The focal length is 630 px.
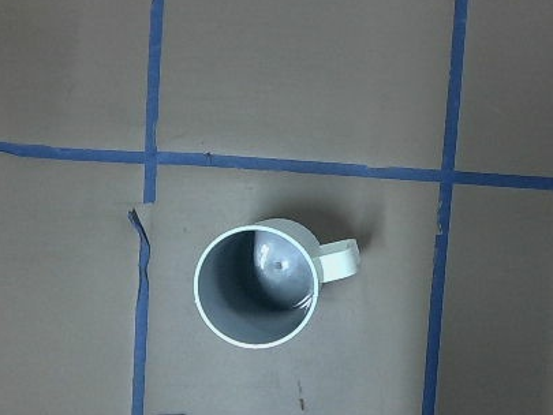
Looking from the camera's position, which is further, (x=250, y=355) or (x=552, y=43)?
(x=250, y=355)

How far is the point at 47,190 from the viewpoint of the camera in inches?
21.31

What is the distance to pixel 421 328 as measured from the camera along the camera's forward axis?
19.71 inches

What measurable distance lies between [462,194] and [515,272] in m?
0.07

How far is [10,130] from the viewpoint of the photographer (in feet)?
1.78

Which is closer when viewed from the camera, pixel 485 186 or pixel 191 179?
pixel 485 186

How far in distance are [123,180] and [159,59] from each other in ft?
0.34

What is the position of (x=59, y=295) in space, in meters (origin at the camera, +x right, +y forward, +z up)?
(-0.181, 0.546, -0.074)

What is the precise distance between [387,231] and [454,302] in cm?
7.8

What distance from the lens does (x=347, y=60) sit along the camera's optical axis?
495mm

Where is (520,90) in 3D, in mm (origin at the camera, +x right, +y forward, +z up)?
(189, 476, 90)

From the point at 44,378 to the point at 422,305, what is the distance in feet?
1.06

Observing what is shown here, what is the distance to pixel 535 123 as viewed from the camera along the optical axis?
0.47 meters

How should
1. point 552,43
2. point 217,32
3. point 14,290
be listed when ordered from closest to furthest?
point 552,43
point 217,32
point 14,290

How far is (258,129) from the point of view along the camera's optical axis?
0.51m

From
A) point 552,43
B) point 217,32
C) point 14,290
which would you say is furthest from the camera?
point 14,290

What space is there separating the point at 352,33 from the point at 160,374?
320mm

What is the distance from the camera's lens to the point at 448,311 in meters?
0.50

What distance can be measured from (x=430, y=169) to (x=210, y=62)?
7.69 inches

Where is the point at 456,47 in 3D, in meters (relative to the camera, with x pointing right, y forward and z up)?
(0.140, 0.481, 0.125)

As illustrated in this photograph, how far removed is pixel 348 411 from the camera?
1.689ft

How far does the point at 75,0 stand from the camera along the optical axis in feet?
1.73
